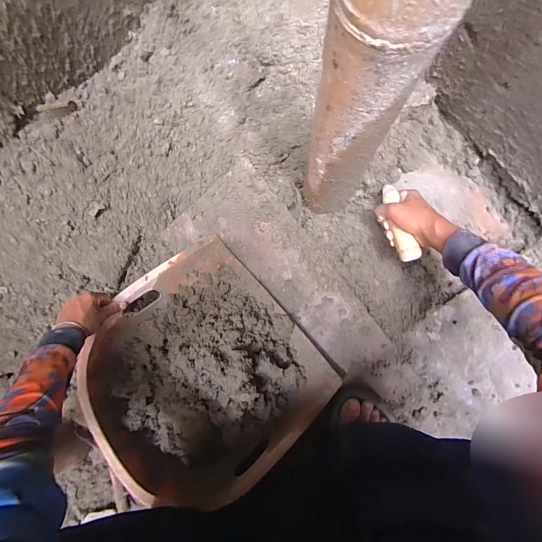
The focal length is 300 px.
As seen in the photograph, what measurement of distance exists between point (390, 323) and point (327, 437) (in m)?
0.243

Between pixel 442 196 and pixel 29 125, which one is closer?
pixel 442 196

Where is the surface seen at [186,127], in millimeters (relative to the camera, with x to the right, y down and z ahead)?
(-181, -309, 643)

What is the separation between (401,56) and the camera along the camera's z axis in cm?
19.4

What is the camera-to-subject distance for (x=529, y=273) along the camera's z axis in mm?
331

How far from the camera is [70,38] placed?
591 millimetres

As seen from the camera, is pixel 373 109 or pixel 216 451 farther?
pixel 216 451

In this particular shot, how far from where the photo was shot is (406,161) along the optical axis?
1.748ft

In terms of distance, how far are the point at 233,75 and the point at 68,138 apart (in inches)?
15.57

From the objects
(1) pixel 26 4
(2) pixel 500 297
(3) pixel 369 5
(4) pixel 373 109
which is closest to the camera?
(3) pixel 369 5

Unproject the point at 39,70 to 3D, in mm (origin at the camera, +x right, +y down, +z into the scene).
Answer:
(-471, -409, 609)

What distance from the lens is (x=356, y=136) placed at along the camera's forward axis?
297mm

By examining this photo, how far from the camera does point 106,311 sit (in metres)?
0.560

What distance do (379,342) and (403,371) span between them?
0.067 m

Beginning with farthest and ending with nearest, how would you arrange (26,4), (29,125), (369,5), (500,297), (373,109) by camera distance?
1. (29,125)
2. (26,4)
3. (500,297)
4. (373,109)
5. (369,5)

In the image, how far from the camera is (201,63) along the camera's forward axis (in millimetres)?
619

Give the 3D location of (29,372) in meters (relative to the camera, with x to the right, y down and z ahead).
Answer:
(-0.333, 0.140, 0.412)

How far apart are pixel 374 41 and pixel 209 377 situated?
18.95 inches

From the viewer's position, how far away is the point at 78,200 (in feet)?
2.198

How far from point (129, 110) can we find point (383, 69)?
0.644 metres

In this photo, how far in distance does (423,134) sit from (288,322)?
42.4 centimetres

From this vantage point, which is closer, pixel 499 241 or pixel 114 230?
pixel 499 241

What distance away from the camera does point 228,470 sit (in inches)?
21.57
